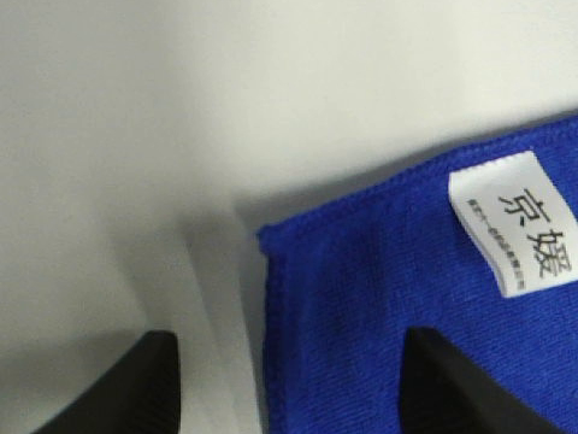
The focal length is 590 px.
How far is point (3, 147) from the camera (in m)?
0.110
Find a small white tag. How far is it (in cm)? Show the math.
Pixel: (507, 201)
Edge pixels: (485, 163), (554, 285)
Size in pixels = √((554 − 485)² + (285 − 163)²) = 140 px
Real size ≈ 3.3 cm
Distance = focal length × real size / size in pixels = 590 × 3.3 / 140 = 13.9 cm
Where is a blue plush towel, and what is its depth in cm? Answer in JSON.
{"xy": [378, 262], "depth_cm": 14.0}
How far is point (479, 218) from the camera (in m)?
0.142
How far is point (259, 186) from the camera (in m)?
0.129
